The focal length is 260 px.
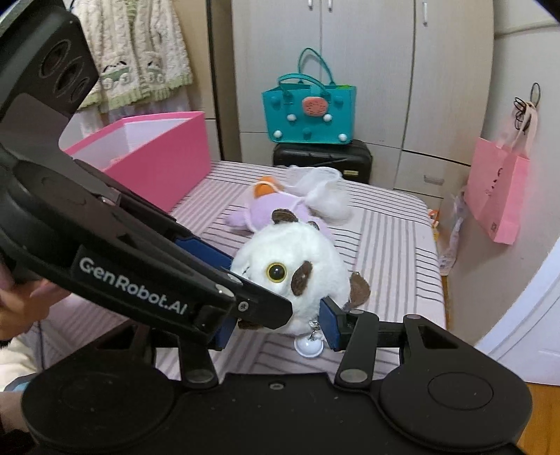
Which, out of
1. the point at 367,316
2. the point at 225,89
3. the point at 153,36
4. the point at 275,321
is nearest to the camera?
the point at 367,316

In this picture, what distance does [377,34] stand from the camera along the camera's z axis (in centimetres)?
67.1

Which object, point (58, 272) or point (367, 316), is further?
point (367, 316)

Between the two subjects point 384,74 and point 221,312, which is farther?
point 384,74

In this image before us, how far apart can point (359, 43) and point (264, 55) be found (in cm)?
37.2

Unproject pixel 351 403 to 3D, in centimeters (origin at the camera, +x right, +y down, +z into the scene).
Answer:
(1.6, 3.4, 4.6)

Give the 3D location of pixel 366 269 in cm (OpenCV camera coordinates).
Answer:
(9.6, 2.8, 26.7)

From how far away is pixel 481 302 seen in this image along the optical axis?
2.213 ft

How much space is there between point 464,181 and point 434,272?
38.81 inches

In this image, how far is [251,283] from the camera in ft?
0.379

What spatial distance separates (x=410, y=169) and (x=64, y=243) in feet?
3.841

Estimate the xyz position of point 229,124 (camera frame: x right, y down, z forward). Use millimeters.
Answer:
(-249, -632, 1281)

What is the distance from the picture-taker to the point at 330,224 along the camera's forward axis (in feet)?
1.069

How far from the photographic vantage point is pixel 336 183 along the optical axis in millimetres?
288

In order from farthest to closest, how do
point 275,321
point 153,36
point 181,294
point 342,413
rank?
point 153,36
point 275,321
point 181,294
point 342,413

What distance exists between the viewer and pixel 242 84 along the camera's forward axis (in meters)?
0.935

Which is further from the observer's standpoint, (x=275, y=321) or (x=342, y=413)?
(x=275, y=321)

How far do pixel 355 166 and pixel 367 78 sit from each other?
1.216 feet

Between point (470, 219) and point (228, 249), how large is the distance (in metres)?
1.018

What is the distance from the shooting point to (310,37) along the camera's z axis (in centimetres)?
74.8

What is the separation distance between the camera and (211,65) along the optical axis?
0.716m

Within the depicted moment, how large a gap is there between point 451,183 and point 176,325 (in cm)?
123.2

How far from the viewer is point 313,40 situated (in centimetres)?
75.5
